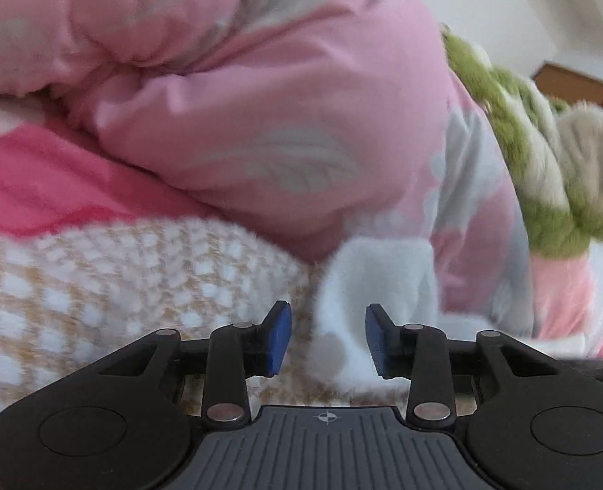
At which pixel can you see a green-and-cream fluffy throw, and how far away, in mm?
(580, 183), 258 mm

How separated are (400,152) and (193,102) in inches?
4.54

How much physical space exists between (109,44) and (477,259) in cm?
29.3

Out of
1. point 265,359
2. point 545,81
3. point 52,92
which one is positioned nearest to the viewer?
point 265,359

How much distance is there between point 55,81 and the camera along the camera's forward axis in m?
0.13

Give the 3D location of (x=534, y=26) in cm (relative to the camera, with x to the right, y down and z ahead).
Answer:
(169.9, -161.9, 176.9)

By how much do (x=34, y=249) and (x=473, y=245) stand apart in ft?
0.93

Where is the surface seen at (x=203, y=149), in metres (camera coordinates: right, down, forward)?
(-0.050, -0.048, 0.167)

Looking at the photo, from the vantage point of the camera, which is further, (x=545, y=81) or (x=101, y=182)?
(x=545, y=81)

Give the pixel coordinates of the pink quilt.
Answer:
(234,109)

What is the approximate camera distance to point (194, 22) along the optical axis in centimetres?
14.3

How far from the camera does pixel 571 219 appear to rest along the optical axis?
0.27m

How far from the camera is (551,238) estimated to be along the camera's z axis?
27.9cm

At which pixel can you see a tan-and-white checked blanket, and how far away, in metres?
(94,295), 0.104 metres

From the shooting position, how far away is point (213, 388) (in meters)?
0.07

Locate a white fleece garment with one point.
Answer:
[374,277]

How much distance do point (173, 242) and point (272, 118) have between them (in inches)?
2.94

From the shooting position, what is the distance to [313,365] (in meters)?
0.15

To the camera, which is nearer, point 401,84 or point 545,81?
point 401,84

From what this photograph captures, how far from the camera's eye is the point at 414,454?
5.1 centimetres

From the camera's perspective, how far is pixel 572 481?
0.03 m
